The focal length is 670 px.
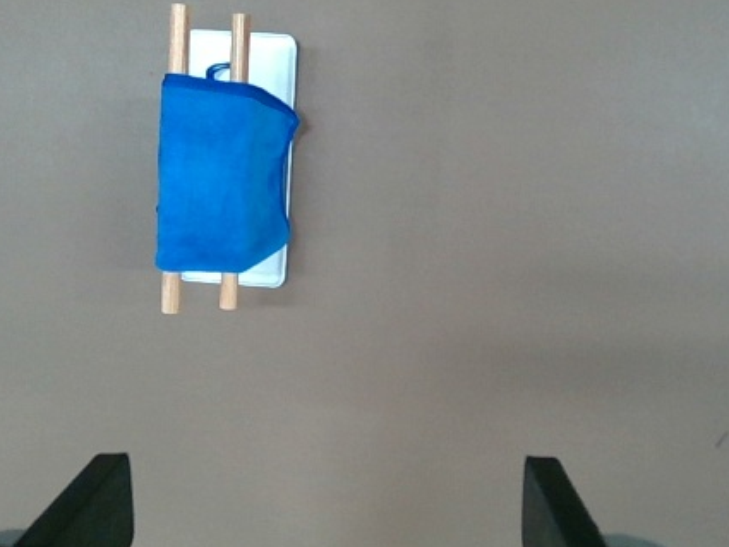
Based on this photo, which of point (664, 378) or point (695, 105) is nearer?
point (695, 105)

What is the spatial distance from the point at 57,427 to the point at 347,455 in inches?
11.95

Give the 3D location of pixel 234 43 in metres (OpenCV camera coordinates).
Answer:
(-0.103, -0.182, 0.519)

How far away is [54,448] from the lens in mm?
702

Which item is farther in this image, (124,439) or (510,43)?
(124,439)

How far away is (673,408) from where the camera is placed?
66.4cm

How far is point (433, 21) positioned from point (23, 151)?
42.0 centimetres

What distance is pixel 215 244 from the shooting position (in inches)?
21.03

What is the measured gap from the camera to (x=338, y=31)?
617mm

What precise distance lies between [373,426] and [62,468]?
0.331 meters

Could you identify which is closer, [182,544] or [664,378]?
[664,378]

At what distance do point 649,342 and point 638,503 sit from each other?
0.169 meters

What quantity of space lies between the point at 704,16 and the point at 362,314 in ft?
1.397

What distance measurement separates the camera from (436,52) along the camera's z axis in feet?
2.021

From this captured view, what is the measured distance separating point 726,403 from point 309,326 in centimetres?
42.2

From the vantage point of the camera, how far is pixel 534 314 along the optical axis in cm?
65.4

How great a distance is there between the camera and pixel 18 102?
0.643 metres

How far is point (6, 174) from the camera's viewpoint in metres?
0.655

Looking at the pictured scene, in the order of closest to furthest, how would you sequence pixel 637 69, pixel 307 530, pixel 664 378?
pixel 637 69
pixel 664 378
pixel 307 530

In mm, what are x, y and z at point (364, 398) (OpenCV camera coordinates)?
(0, 126, 677)

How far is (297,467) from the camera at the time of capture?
693 millimetres

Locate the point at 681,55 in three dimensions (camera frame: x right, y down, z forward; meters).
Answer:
(0.296, -0.203, 0.606)

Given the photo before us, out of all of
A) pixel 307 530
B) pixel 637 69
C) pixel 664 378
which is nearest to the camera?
pixel 637 69
